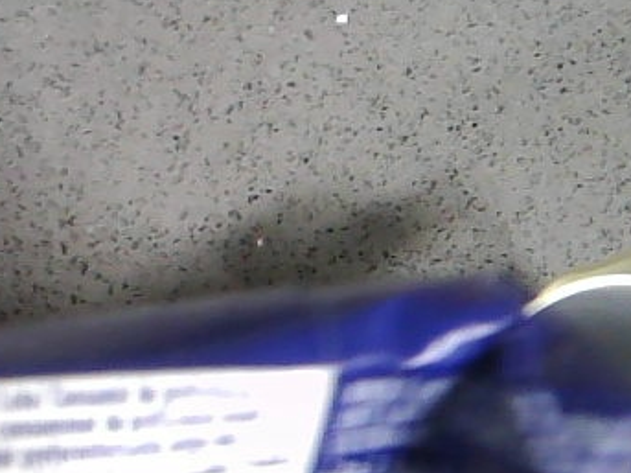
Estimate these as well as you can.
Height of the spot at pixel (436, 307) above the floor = 21.6 centimetres
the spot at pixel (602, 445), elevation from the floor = 22.0 centimetres
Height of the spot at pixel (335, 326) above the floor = 21.7 centimetres
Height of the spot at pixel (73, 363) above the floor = 22.0 centimetres
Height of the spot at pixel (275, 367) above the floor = 21.9 centimetres
